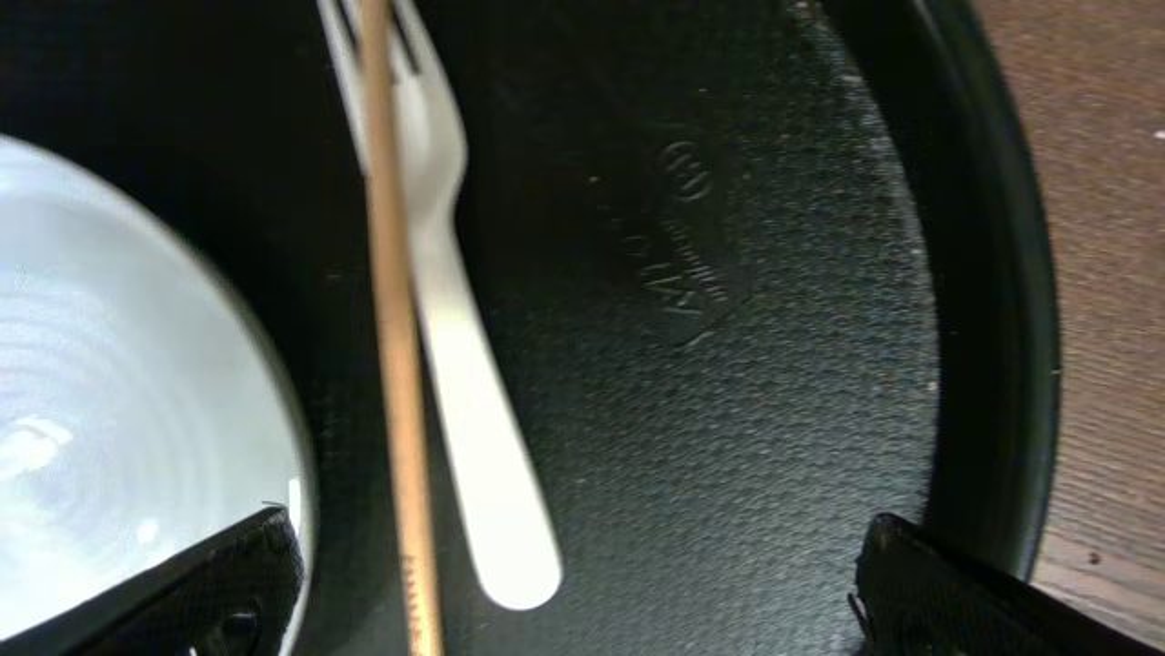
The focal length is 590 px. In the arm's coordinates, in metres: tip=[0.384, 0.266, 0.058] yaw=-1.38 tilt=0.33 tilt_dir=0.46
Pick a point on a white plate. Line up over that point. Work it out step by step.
White plate: pixel (155, 445)
Spot straight below the gripper: (598, 432)
Offset right in the image ≈ -0.127 m
Offset up in the image ≈ -0.008 m
Image right, in the arm's axes = (cos(yaw), sin(yaw)) = (cos(-1.38), sin(-1.38)) = (0.190, -0.982)
Image up, in the arm's axes = (-sin(yaw), cos(yaw)) = (0.982, 0.190)
Move = offset right * image right + offset up * image up = -0.127 * (0.190, -0.982) + (-0.008) * (0.982, 0.190) = (-0.032, 0.123) m
Goal = tip + move = (0.384, 0.266) + (-0.032, 0.123) = (0.352, 0.389) m
Length of the move = sqrt((-0.032)^2 + 0.123^2) = 0.127 m
Lined up to begin with (within 0.02 m)? 0.127 >= 0.02, so no
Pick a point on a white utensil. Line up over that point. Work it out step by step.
White utensil: pixel (499, 492)
Spot straight below the gripper: (598, 432)
Offset right in the image ≈ -0.024 m
Offset up in the image ≈ -0.015 m
Image right, in the arm's axes = (cos(yaw), sin(yaw)) = (cos(-1.38), sin(-1.38)) = (0.190, -0.982)
Image up, in the arm's axes = (-sin(yaw), cos(yaw)) = (0.982, 0.190)
Move = offset right * image right + offset up * image up = -0.024 * (0.190, -0.982) + (-0.015) * (0.982, 0.190) = (-0.019, 0.021) m
Goal = tip + move = (0.384, 0.266) + (-0.019, 0.021) = (0.365, 0.287) m
Length of the move = sqrt((-0.019)^2 + 0.021^2) = 0.028 m
Lined up to begin with (within 0.02 m)? 0.028 >= 0.02, so no
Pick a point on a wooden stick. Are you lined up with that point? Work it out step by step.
Wooden stick: pixel (383, 183)
Spot straight below the gripper: (598, 432)
Offset right in the image ≈ -0.050 m
Offset up in the image ≈ 0.063 m
Image right, in the arm's axes = (cos(yaw), sin(yaw)) = (cos(-1.38), sin(-1.38)) = (0.190, -0.982)
Image up, in the arm's axes = (-sin(yaw), cos(yaw)) = (0.982, 0.190)
Move = offset right * image right + offset up * image up = -0.050 * (0.190, -0.982) + 0.063 * (0.982, 0.190) = (0.052, 0.061) m
Goal = tip + move = (0.384, 0.266) + (0.052, 0.061) = (0.436, 0.327) m
Length of the move = sqrt(0.052^2 + 0.061^2) = 0.080 m
Lined up (within 0.02 m)? 0.080 >= 0.02, so no
